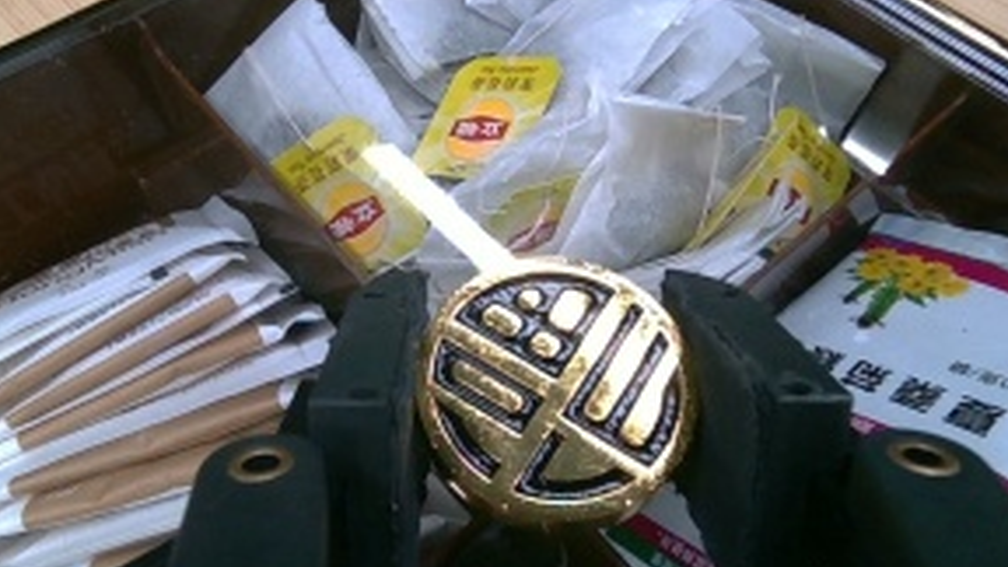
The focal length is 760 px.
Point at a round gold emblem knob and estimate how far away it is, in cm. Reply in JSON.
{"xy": [554, 390], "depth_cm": 8.6}
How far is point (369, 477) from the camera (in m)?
0.071
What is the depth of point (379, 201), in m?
0.160
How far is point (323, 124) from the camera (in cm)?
16.3
